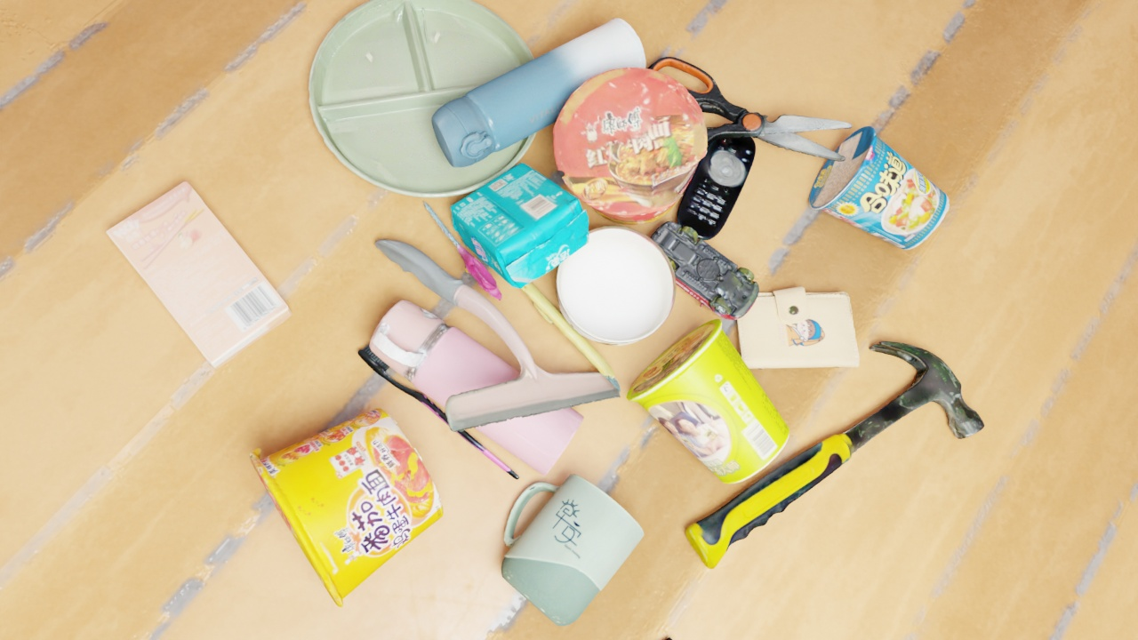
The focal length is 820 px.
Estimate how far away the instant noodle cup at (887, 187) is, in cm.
83.9
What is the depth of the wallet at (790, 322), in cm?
81.3
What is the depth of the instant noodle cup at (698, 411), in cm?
75.1
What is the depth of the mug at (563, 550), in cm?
71.3
